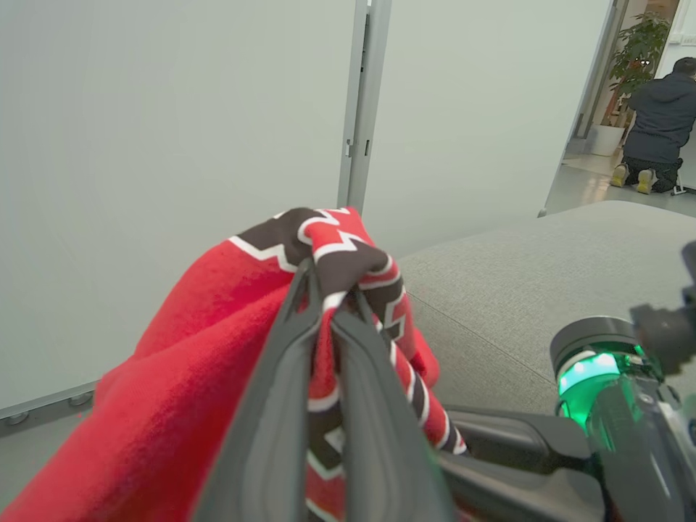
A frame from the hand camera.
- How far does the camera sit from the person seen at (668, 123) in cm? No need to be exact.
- 292 cm
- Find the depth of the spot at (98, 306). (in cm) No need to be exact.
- 55 cm
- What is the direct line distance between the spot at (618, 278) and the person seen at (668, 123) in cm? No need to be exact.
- 339 cm
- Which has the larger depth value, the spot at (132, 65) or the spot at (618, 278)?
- the spot at (618, 278)
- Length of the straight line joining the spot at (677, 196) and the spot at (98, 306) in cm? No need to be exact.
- 446 cm
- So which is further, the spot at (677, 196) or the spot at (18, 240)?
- the spot at (677, 196)
